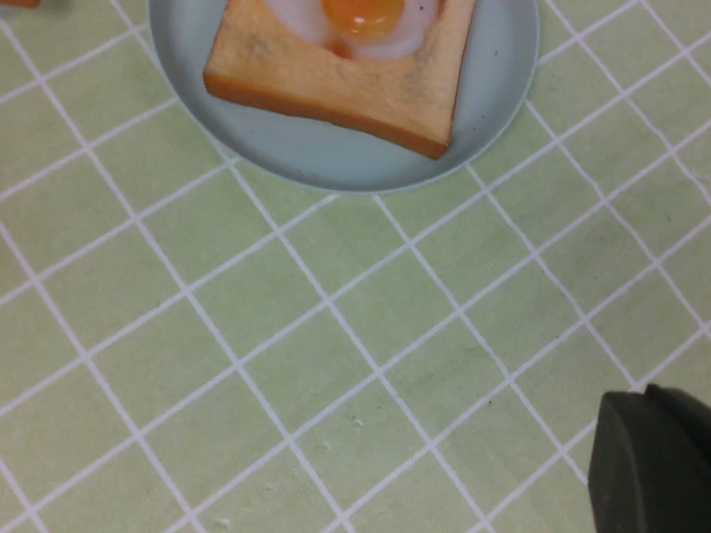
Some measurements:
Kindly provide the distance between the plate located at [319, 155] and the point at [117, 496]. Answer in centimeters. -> 17.6 centimeters
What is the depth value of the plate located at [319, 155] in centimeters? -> 32.8 centimeters
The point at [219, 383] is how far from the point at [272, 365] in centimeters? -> 2.4 centimeters
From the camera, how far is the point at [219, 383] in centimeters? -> 29.6 centimeters
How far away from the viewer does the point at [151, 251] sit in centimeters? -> 30.9 centimeters
